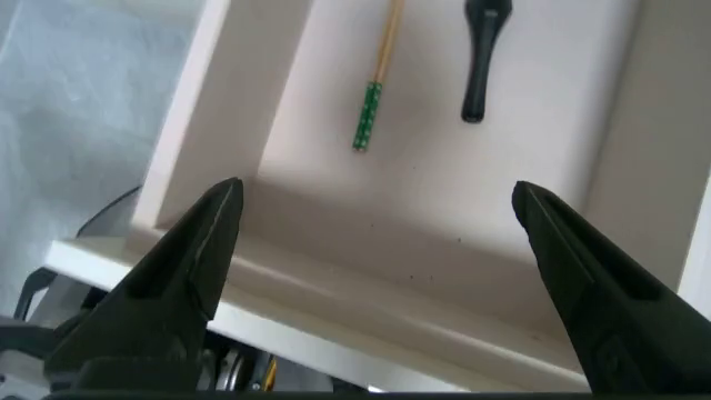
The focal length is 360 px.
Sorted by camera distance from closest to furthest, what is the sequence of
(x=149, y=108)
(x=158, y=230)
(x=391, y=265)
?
(x=158, y=230) < (x=391, y=265) < (x=149, y=108)

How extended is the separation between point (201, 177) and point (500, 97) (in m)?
0.311

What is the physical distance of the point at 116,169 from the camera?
868 millimetres

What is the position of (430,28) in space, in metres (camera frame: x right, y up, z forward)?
(0.086, 0.191, 0.403)

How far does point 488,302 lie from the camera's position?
1.200ft

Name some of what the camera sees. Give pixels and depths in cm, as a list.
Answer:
- chopsticks (378, 78): 40.0 cm

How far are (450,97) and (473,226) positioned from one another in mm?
143

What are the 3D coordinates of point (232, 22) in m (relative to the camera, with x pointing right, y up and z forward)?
(-0.095, 0.140, 0.285)

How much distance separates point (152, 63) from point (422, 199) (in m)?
0.824

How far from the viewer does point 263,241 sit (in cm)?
37.9

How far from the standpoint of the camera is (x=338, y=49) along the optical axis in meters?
0.410

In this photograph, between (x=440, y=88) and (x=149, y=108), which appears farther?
(x=149, y=108)

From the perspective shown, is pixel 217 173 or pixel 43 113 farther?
pixel 43 113

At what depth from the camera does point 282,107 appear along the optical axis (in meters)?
0.407

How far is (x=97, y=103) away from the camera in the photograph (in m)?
0.900

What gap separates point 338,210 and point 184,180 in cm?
16.0

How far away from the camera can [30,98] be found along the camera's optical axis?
909 millimetres

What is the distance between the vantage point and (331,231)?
38.9cm
